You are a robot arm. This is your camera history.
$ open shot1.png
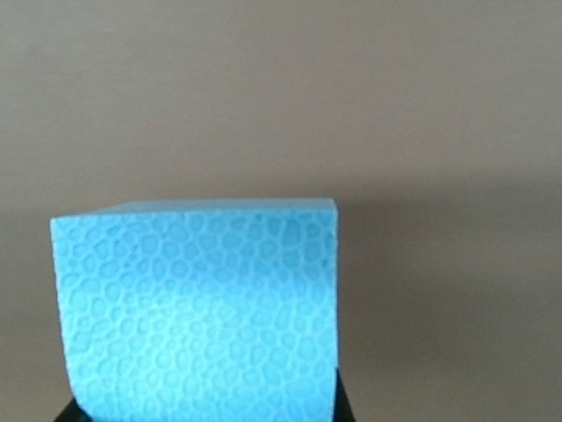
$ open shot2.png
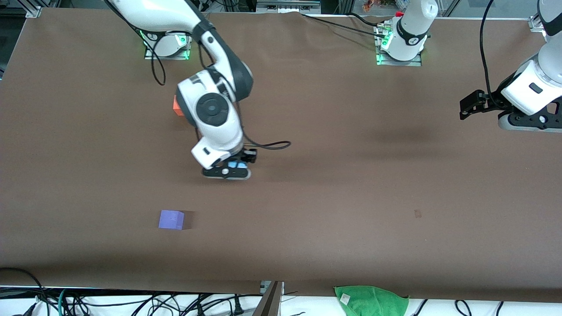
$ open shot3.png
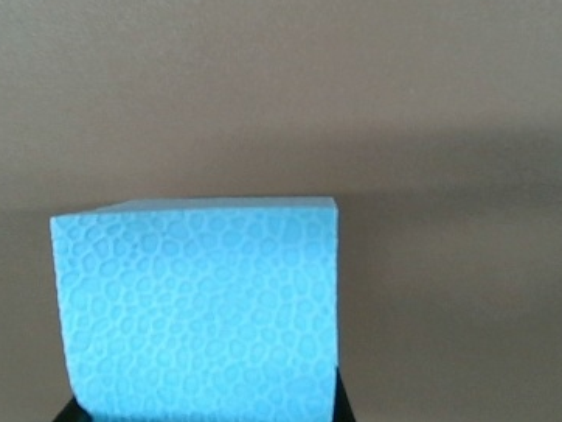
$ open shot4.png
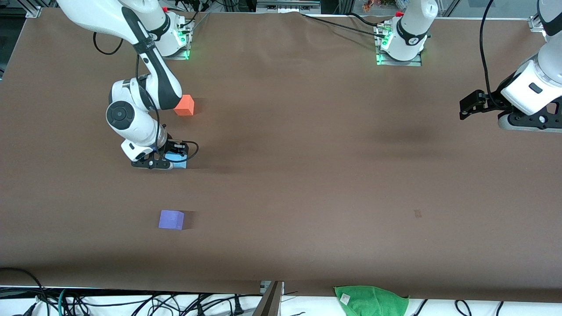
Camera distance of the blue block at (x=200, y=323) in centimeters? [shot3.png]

It's 12.6cm away.

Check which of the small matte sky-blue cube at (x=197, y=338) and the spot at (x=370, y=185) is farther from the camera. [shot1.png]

The spot at (x=370, y=185) lies farther out.

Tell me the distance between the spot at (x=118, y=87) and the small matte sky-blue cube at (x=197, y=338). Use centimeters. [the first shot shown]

About 21.6cm apart.

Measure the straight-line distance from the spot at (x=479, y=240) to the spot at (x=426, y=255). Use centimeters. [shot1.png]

Estimated: 3.0cm.

